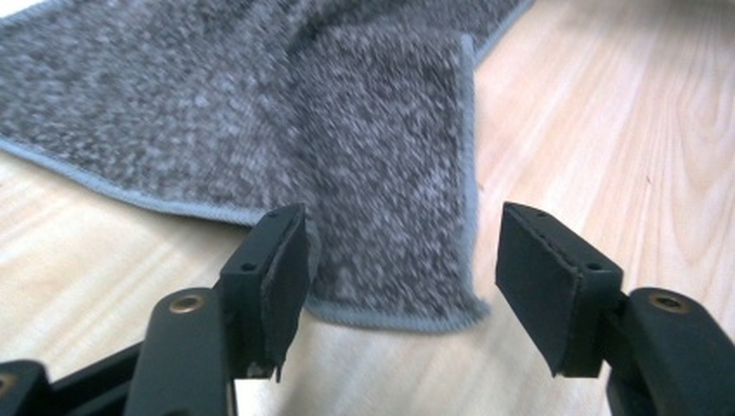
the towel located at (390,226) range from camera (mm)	136
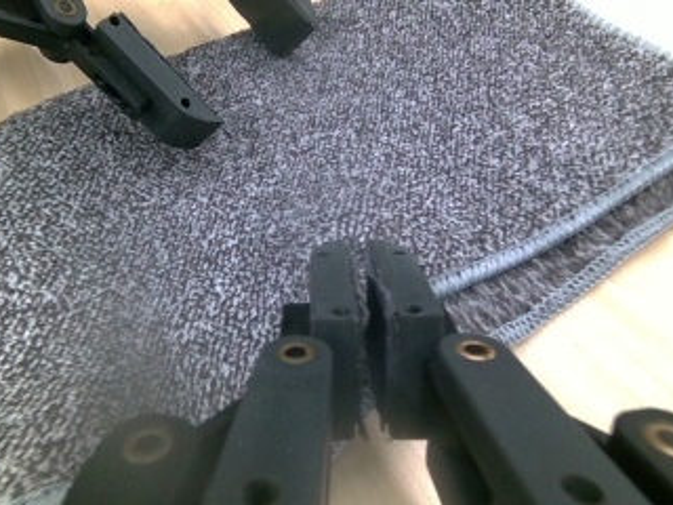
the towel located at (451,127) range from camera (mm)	154
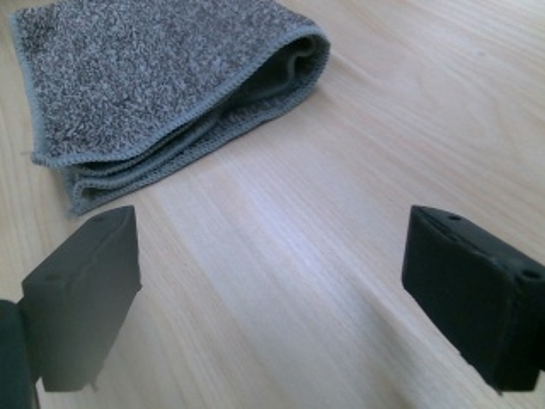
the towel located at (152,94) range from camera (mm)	169
